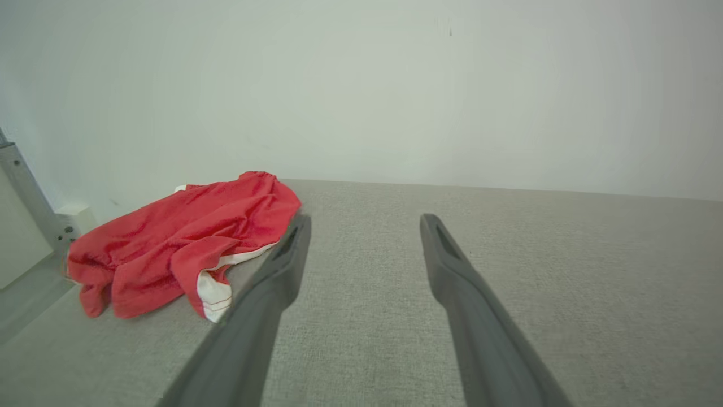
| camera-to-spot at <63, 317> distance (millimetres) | 231 |
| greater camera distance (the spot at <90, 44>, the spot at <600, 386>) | spot at <90, 44> |
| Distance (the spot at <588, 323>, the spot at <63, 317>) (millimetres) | 447 |
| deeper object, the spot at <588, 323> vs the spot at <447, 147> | spot at <447, 147> |
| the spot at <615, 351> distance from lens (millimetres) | 192 |
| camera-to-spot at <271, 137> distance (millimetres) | 595 |
